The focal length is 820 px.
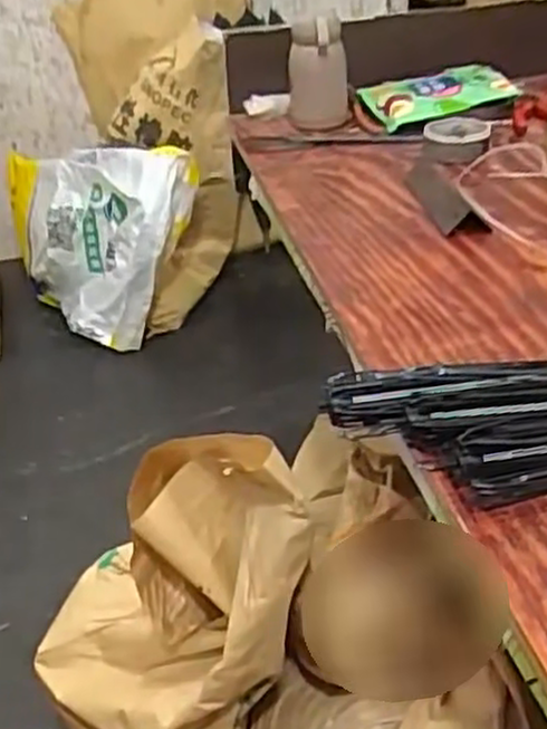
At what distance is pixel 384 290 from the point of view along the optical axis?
0.811 metres

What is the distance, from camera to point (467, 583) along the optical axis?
781mm

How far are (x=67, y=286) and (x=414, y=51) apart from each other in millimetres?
1581

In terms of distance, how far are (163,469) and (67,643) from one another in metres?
0.368

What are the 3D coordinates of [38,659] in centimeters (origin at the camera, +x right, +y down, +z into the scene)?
(-32.7, 41.0, 110.5)

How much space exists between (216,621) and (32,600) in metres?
0.797

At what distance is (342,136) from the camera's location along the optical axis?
1283 mm

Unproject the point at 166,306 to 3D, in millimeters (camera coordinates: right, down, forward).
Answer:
(-342, -174, 2734)

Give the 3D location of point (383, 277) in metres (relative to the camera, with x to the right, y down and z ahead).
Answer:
(0.111, -0.083, 0.844)

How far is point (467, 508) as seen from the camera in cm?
52.2

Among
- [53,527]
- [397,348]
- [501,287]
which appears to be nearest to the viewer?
[397,348]

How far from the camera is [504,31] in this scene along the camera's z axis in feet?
4.897

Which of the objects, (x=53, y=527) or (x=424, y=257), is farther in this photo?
(x=53, y=527)

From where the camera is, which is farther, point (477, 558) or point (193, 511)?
point (193, 511)

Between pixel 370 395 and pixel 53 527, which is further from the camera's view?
pixel 53 527

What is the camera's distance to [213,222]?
9.006ft

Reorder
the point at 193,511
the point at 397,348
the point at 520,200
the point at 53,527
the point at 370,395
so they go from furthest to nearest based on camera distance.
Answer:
the point at 53,527, the point at 520,200, the point at 193,511, the point at 397,348, the point at 370,395

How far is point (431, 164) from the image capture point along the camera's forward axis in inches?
44.91

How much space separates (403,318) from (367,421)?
186 millimetres

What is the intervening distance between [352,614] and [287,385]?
1.450 m

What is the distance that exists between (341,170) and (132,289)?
1.399 m

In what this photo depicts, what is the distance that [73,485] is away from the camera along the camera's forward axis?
195.8 centimetres

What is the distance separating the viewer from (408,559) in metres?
0.819
